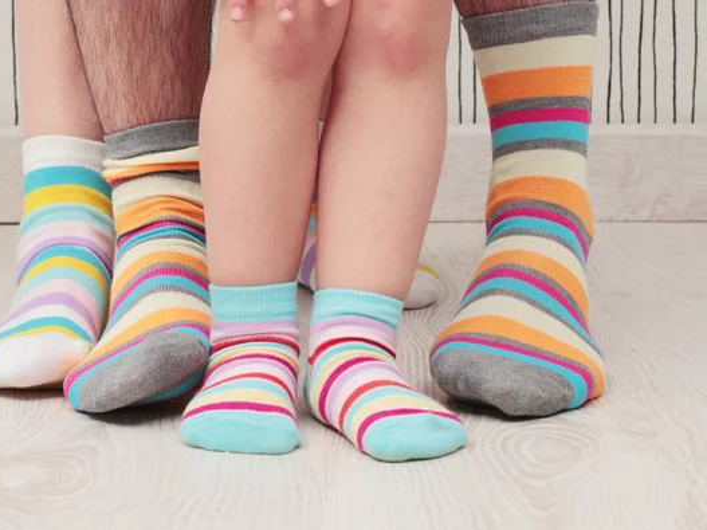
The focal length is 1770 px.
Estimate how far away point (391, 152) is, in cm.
151.4
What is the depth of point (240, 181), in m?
1.51
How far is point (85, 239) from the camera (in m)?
1.78
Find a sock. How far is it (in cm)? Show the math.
Pixel: (150, 274)
Endpoints: (137, 403), (169, 121)
Size in the image = √((169 − 137)² + (403 − 121)²) = 284 px
Real size ≈ 26.8 cm
Depth = focal length × real size / size in the image = 1770 × 26.8 / 284 = 167.0 cm
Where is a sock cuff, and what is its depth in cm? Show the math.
Pixel: (153, 138)
Endpoints: (106, 146), (197, 130)
Size in the image = √((197 − 106)² + (146 − 130)²) = 92 px
Real size ≈ 9.1 cm
Depth = focal length × real size / size in the image = 1770 × 9.1 / 92 = 175.1 cm
